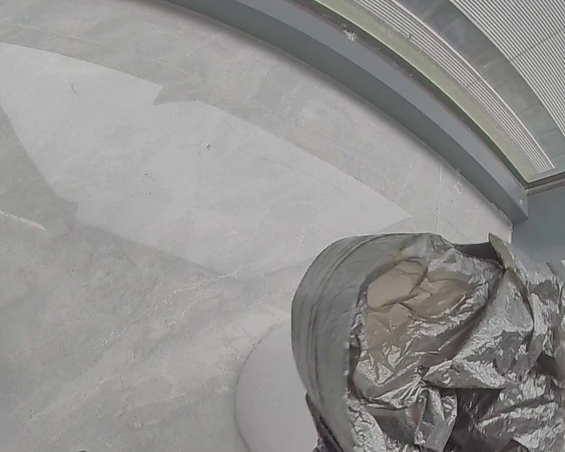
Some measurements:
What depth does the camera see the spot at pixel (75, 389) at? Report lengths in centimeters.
22.1 centimeters
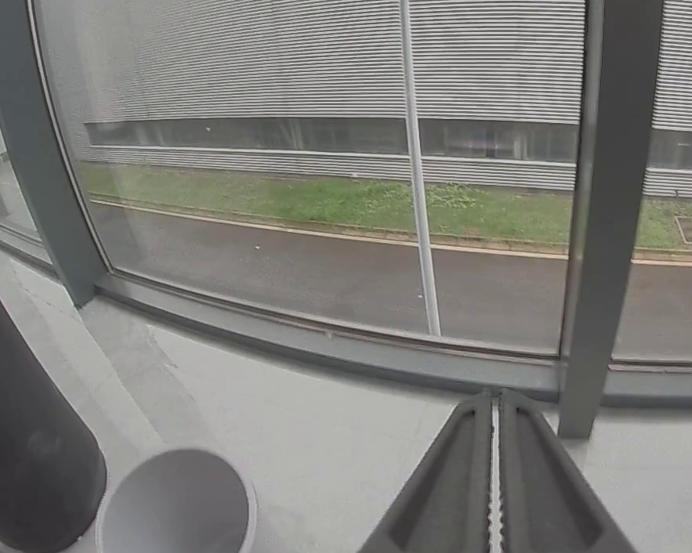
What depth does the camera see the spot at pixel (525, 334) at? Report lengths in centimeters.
77.6 centimeters
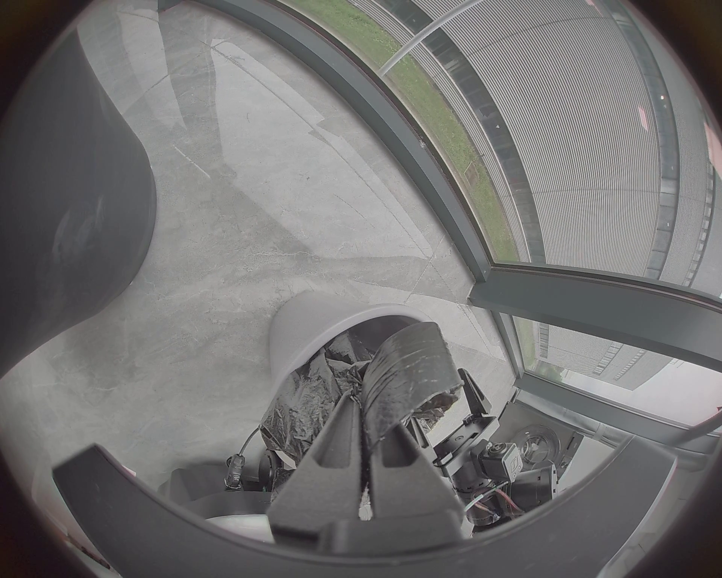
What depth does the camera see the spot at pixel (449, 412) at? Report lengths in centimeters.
79.0 centimeters
